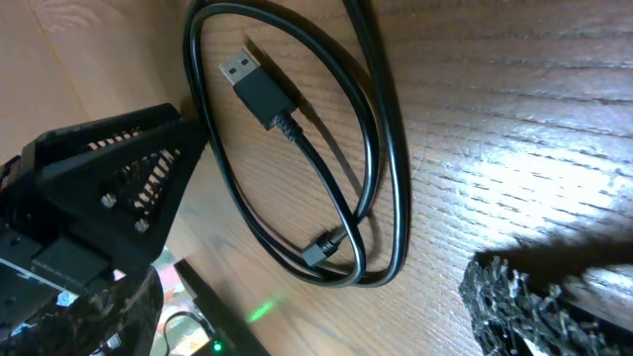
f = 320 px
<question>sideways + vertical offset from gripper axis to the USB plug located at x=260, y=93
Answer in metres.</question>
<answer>left by 0.02; up by 0.05</answer>
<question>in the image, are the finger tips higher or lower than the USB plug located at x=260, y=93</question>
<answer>lower</answer>
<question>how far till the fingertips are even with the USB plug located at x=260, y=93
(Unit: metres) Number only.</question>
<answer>0.04</answer>
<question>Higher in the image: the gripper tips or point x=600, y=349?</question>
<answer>the gripper tips</answer>
